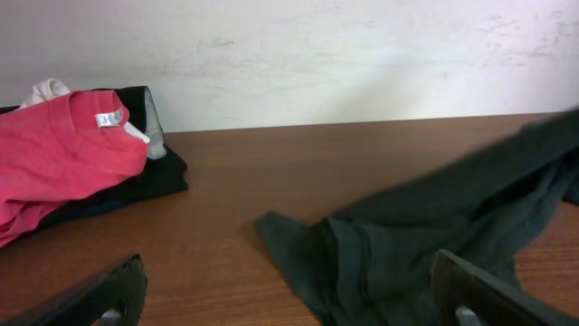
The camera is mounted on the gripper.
Which direction, right or left, would you tug the fabric located at x=67, y=158 to get it farther from the middle of the image?
[A] left
[B] right
[A] left

Imagine arms parked at each side of the frame. Which arm, right or left, would need to stretch more to reach the dark cloth located at x=473, y=211?
[A] left
[B] right
[A] left

